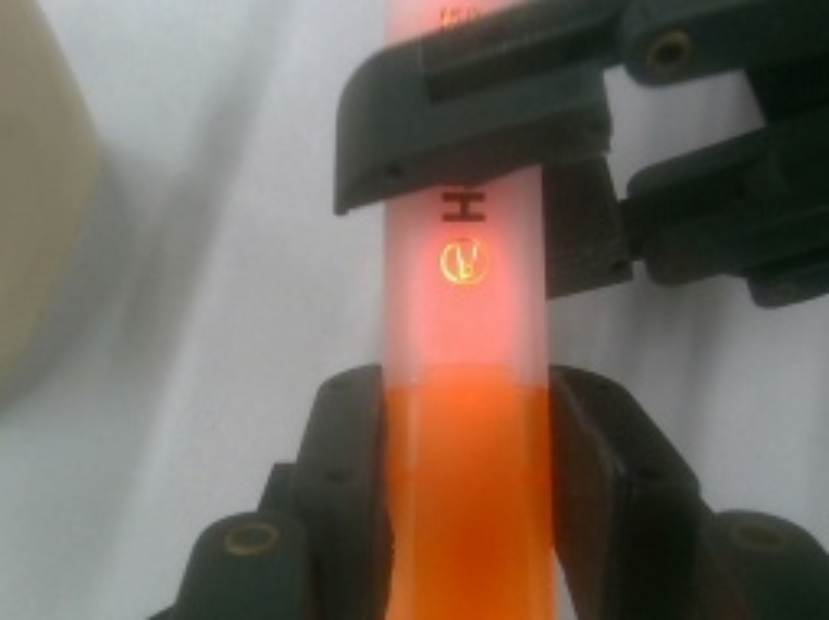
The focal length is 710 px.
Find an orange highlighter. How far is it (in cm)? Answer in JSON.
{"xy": [471, 618], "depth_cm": 7.8}
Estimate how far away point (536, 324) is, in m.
0.09
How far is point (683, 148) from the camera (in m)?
0.18
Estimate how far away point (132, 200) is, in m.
0.16
